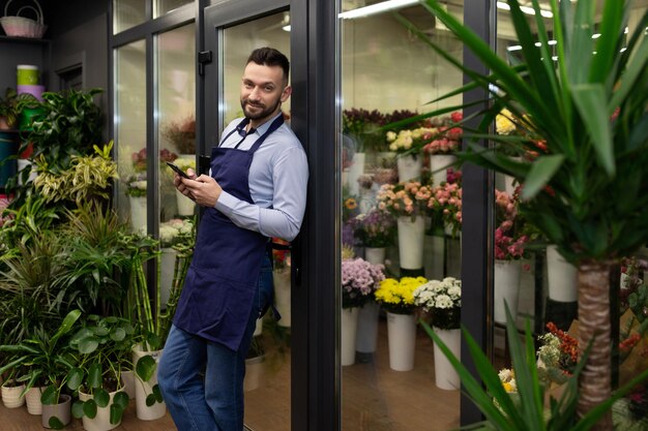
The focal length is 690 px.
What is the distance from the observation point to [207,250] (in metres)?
2.62

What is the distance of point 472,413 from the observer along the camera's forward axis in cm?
211

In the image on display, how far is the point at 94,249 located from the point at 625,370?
9.32 feet

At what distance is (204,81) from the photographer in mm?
3422

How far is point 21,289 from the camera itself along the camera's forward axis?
3.62m

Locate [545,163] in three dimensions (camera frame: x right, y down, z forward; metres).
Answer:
(0.36, -0.08, 1.12)

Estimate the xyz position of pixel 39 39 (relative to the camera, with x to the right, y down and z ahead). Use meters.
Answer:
(-2.48, -1.54, 6.00)

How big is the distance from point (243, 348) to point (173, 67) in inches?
79.0

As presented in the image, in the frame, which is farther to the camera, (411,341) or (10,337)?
(10,337)

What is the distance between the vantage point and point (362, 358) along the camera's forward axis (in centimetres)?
271

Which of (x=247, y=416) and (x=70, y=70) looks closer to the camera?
(x=247, y=416)

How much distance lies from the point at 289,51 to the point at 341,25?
0.31 meters

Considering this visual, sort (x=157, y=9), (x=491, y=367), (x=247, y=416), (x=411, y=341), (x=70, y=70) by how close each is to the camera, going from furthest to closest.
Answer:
(x=70, y=70), (x=157, y=9), (x=247, y=416), (x=411, y=341), (x=491, y=367)

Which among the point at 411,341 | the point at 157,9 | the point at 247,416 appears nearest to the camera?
the point at 411,341

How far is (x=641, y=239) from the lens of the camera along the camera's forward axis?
50.6 inches

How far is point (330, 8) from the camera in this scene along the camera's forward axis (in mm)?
2689

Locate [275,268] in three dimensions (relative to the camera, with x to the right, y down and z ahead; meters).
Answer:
(-0.22, 0.24, 3.09)

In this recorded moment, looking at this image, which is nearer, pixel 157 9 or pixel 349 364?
pixel 349 364

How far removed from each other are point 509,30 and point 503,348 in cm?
95

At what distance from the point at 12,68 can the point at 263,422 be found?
4366 mm

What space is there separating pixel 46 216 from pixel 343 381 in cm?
265

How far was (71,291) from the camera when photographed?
12.0 ft

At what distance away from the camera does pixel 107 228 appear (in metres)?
3.92
